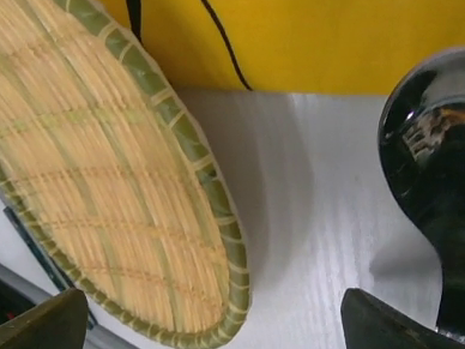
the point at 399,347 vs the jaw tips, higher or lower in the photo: Lower.
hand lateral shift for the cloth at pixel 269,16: Right: 15mm.
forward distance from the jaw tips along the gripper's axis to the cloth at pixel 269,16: 34mm.
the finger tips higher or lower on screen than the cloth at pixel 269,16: Lower.
